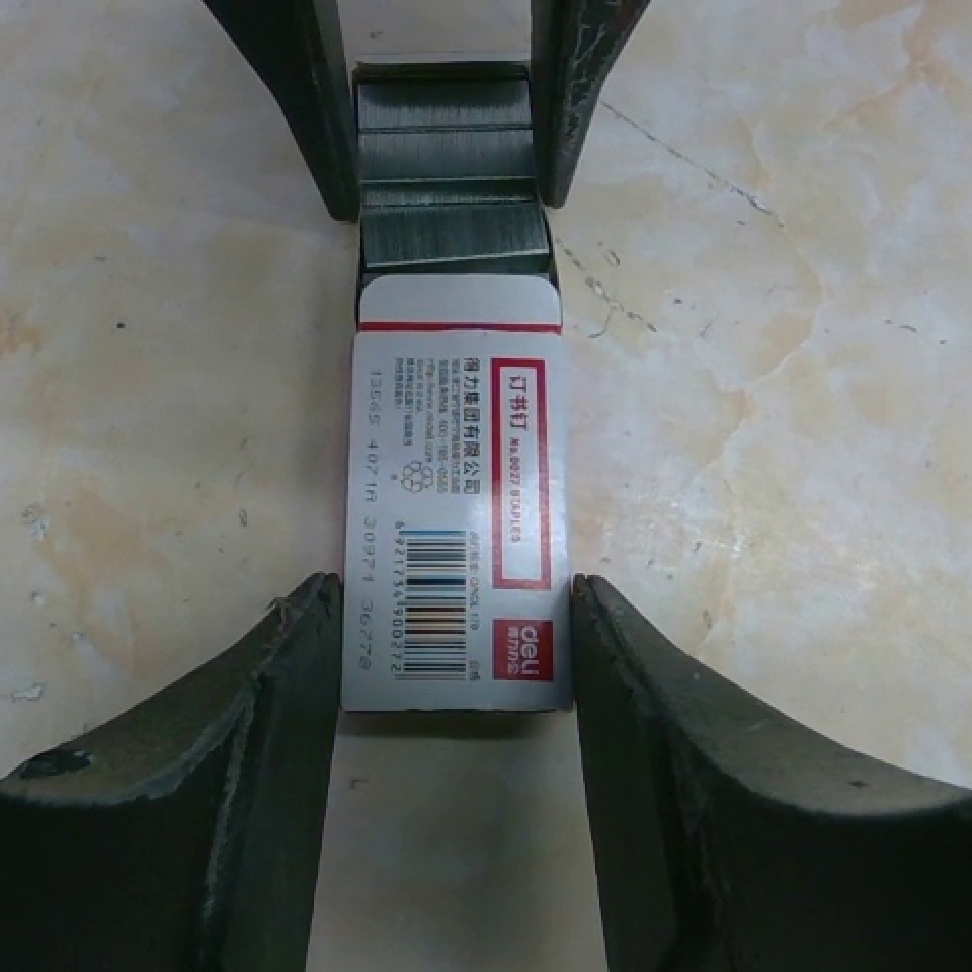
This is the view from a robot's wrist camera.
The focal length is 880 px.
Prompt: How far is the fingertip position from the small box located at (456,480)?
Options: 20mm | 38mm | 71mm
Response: 20mm

